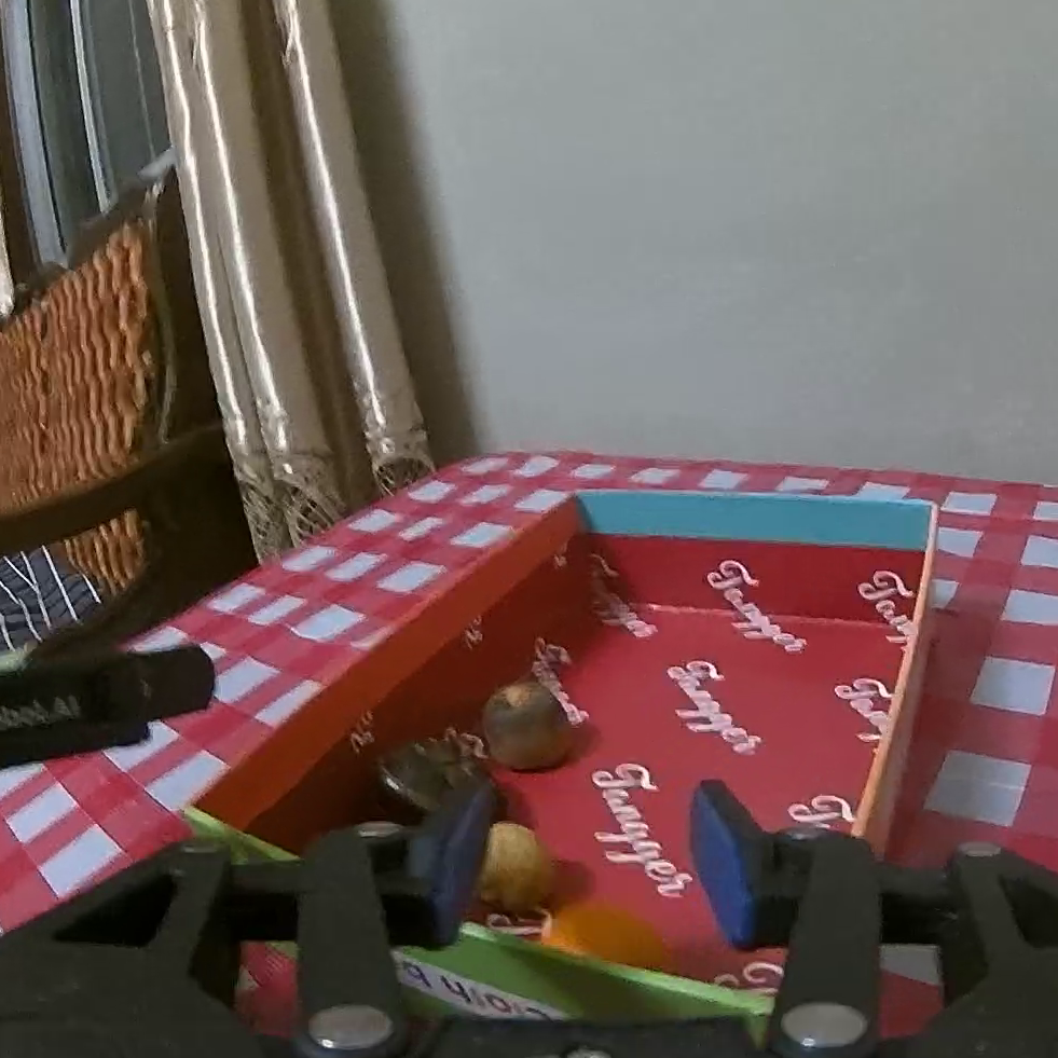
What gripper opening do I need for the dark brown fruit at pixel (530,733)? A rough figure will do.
0.03 metres
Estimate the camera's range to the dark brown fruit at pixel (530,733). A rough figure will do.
0.27 metres
